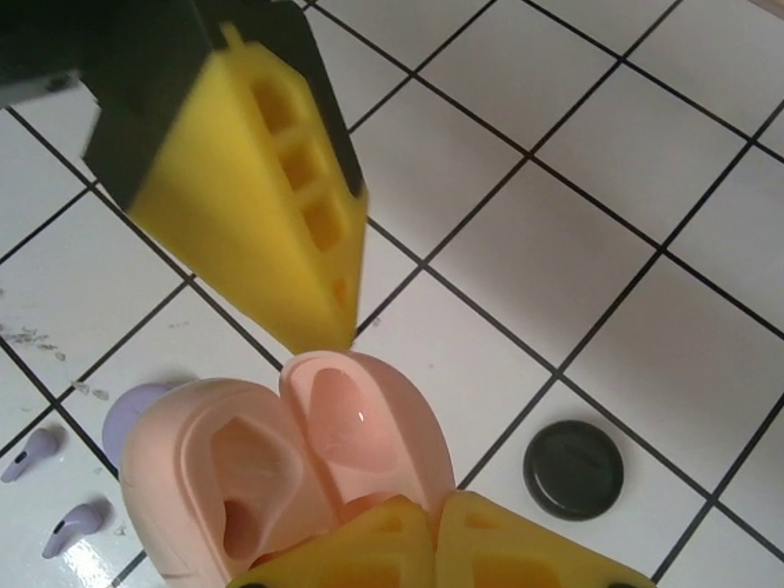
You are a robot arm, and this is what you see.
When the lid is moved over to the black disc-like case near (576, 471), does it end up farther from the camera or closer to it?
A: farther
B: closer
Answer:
A
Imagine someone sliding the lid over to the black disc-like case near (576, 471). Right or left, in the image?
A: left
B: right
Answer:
B
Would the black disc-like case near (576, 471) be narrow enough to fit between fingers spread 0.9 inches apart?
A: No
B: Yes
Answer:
A
